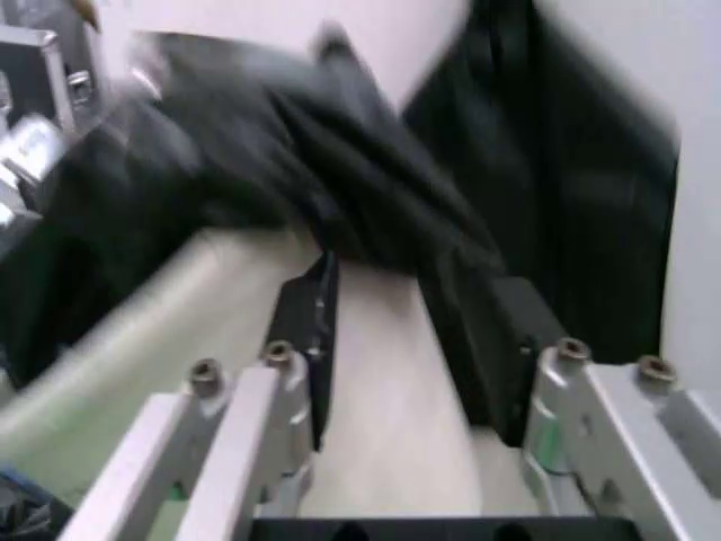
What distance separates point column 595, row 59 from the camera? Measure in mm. I'd say 320 mm.
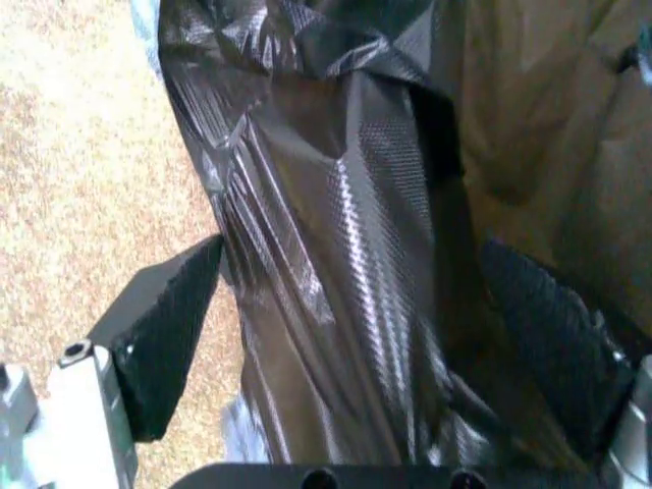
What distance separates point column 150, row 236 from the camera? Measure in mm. I'd say 317 mm.
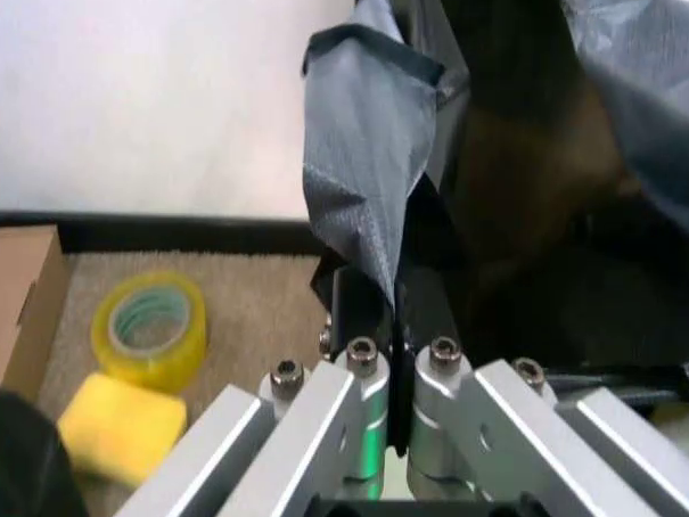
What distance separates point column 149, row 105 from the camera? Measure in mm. I'd say 456 mm.
